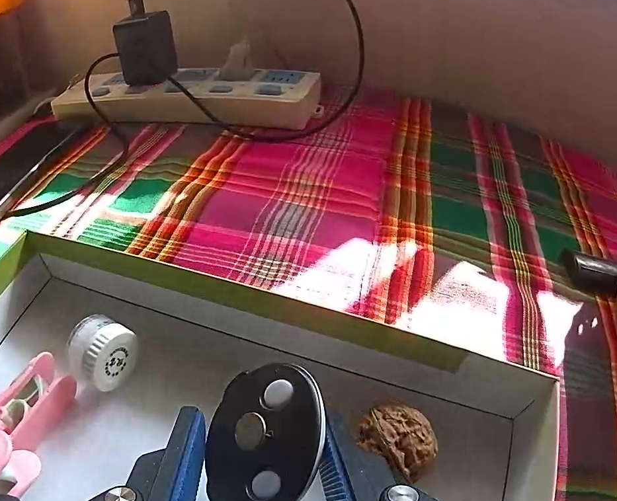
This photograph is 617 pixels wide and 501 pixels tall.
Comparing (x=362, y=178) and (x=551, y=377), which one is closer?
(x=551, y=377)

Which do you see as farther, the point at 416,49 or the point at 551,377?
the point at 416,49

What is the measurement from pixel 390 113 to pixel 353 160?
3.85 inches

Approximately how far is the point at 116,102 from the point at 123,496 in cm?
33.8

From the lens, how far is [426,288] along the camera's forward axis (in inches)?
7.56

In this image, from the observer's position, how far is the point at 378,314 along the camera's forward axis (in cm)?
18.0

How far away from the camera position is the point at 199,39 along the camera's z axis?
0.387 metres

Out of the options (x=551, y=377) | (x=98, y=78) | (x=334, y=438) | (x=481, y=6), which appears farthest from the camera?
(x=98, y=78)

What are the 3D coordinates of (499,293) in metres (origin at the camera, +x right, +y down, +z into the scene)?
(0.099, 0.018, 0.192)

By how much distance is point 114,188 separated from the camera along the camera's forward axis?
0.817 ft

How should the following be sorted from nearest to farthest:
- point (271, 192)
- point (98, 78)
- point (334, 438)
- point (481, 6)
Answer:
point (334, 438) → point (271, 192) → point (481, 6) → point (98, 78)

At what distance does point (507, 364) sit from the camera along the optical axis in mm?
123

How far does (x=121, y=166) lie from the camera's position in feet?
0.894

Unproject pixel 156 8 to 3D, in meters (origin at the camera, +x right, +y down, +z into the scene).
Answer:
(-0.152, -0.273, 0.367)

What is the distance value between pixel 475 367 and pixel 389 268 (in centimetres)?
8.0

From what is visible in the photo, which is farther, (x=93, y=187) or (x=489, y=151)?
(x=489, y=151)

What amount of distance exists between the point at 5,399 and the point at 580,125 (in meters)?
0.490

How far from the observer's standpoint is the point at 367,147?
291 mm

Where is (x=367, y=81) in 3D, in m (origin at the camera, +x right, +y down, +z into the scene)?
(0.062, -0.170, 0.382)

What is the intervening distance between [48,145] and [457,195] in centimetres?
31.6

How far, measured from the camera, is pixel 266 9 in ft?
1.158

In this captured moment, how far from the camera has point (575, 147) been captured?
13.60 inches

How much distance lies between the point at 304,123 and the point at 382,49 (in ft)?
0.436
